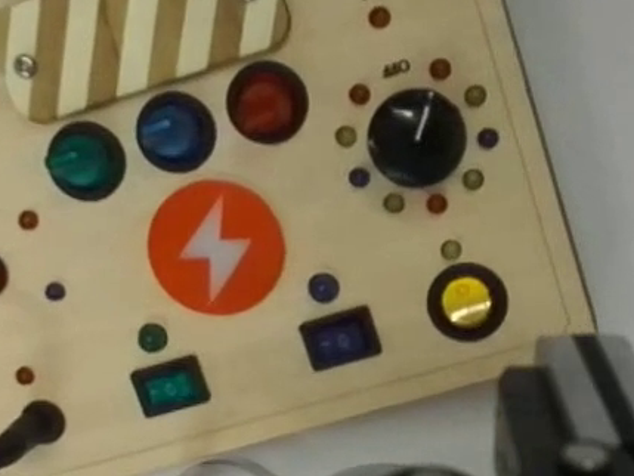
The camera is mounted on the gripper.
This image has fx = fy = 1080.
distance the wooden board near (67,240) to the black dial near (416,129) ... 10.9 centimeters
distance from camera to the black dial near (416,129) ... 29.0 centimeters
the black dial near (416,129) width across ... 2.7 centimeters
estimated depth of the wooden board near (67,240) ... 31.8 centimeters
